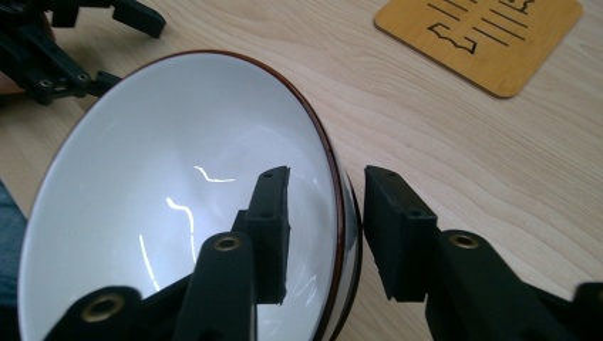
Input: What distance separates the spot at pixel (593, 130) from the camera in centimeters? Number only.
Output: 23.4
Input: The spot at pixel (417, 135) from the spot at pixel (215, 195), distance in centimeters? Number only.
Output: 15.6
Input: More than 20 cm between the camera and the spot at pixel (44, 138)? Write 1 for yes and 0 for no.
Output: 1
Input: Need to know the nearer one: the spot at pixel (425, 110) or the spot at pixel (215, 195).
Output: spot at pixel (215, 195)
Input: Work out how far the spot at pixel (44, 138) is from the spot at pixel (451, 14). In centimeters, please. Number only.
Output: 37.0
